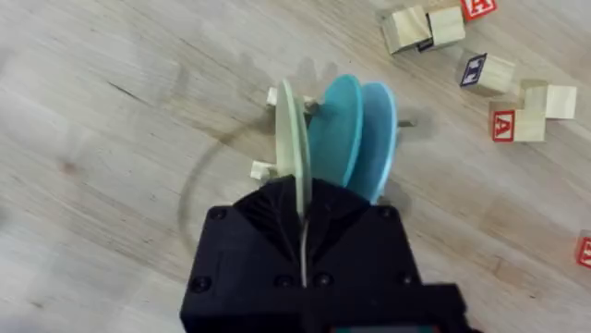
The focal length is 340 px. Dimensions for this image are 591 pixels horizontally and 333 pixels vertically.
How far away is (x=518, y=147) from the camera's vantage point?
34.4 cm

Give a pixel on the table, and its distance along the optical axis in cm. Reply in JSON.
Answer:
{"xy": [110, 147], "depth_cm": 30.5}

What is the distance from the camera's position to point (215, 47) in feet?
1.007

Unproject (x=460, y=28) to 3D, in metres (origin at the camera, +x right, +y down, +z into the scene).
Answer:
(0.142, -0.118, 0.298)

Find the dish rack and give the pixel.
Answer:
[271, 99]

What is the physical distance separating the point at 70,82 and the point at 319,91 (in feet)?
0.726

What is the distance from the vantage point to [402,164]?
333 mm

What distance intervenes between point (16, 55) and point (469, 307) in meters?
0.492

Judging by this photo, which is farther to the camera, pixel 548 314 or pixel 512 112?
pixel 548 314

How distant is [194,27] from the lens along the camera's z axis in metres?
0.304

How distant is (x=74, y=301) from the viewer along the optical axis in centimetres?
31.1

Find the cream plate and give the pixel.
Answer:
(295, 147)

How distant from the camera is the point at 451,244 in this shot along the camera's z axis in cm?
34.5

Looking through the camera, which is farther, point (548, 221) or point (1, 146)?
point (548, 221)

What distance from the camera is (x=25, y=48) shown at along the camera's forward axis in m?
0.291

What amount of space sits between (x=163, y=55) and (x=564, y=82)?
395 millimetres

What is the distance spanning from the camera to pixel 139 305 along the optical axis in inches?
12.52

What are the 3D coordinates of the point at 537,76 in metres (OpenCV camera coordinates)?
(0.241, -0.086, 0.340)

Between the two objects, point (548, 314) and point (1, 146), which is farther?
point (548, 314)

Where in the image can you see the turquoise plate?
(334, 129)

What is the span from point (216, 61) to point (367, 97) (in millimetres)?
144

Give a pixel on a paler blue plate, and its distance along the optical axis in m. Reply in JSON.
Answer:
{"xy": [378, 139], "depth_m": 0.225}
